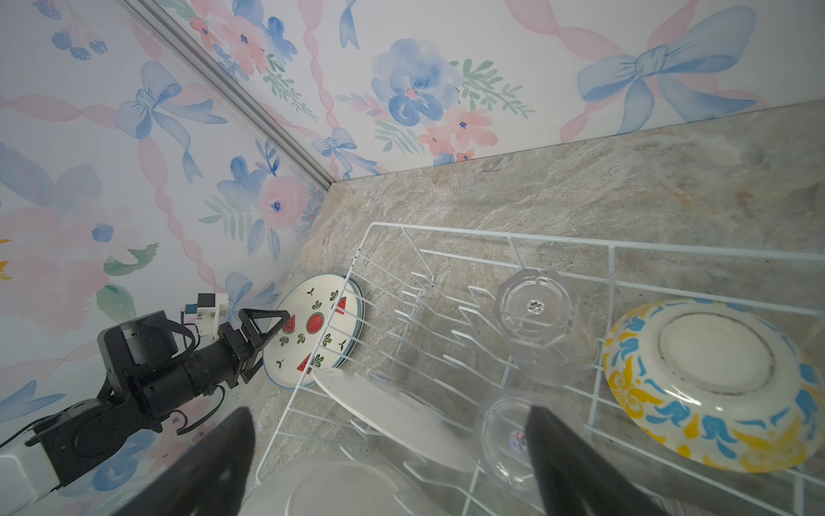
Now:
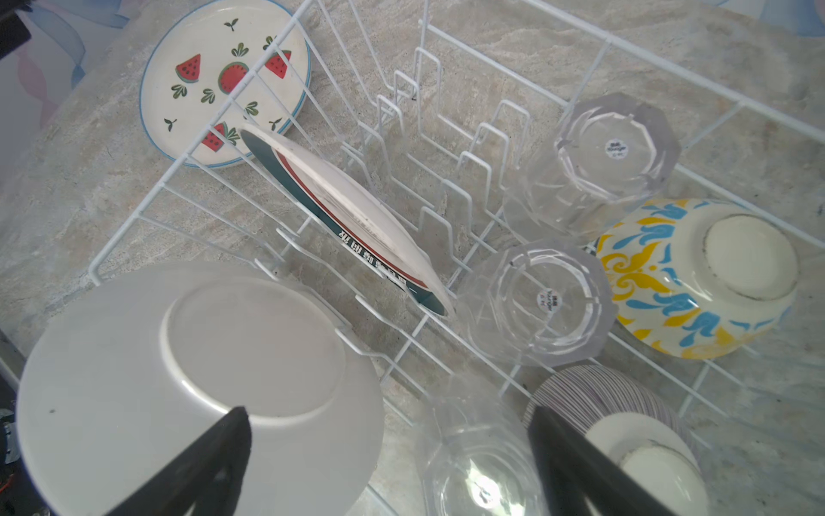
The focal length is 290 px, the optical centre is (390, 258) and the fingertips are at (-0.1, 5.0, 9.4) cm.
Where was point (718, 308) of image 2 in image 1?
[711, 410]
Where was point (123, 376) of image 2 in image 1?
out of view
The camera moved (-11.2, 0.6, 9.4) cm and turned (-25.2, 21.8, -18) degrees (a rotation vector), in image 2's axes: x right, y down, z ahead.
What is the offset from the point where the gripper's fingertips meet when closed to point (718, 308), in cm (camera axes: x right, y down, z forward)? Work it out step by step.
Same point in image 1: (711, 410)
Lens distortion: small
Without the rotation = (711, 410) rotated by (25.2, -21.8, 18) degrees = (487, 301)
Shift in x = 487 - 718 = -231 px
Pixels from centre = 487 - 390 = 97 px
Depth = (focal length * move right - pixels from centre * move ahead) / shift = (290 * (-11.2) - 97 * 9.4) / (-231) = (-3248 - 911.8) / (-231) = -4159.8 / (-231) = 18.0 cm
Right of the camera ≈ 20.4 cm
Down from the camera ≈ 2.9 cm
Offset = (right, down, depth) - fingertips = (20.4, 2.9, 18.0) - (-0.1, 5.0, 9.4) = (20.5, -2.1, 8.6) cm
Between the fingers? no
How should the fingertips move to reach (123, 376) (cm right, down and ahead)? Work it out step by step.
Same point in image 1: out of view, so can't triangulate
Depth ≈ 13.0 cm
Right of the camera ≈ -11.9 cm
Down from the camera ≈ 5.0 cm
Offset = (right, down, depth) - fingertips = (-11.9, 5.0, 13.0) - (-0.1, 5.0, 9.4) = (-11.8, 0.0, 3.6) cm
Between the fingers? no
